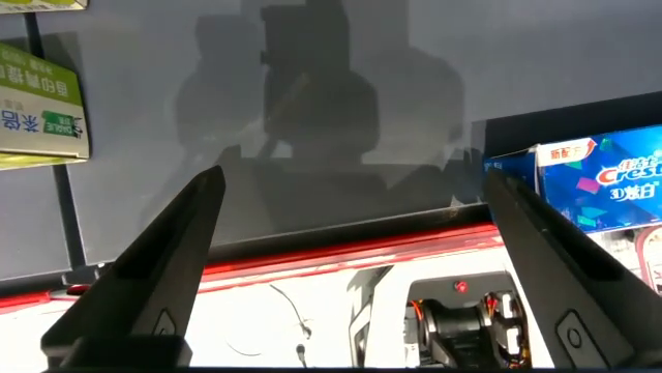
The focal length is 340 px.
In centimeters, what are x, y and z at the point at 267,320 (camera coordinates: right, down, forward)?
(-21.7, 42.7, 112.4)

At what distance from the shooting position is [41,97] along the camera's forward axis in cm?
12.8

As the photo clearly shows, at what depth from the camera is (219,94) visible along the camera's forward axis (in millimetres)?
150

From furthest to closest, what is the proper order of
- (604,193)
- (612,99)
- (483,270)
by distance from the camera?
1. (483,270)
2. (612,99)
3. (604,193)

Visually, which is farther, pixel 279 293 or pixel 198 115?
pixel 279 293

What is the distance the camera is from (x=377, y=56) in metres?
0.149

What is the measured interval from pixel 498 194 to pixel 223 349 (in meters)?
1.141

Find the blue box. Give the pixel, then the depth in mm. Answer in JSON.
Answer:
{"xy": [600, 187], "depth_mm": 113}

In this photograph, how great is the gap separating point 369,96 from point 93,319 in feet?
0.407

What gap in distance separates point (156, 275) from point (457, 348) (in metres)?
1.028

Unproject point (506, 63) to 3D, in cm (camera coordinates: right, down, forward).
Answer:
(7.6, -5.6, 14.7)

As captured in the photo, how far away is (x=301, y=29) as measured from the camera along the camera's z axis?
150 mm

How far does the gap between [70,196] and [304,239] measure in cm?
10.9

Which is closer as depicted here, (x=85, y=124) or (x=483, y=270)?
(x=85, y=124)

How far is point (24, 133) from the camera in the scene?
11.9 centimetres

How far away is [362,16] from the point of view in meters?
0.149

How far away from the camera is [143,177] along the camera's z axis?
151 millimetres

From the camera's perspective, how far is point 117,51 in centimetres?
15.1
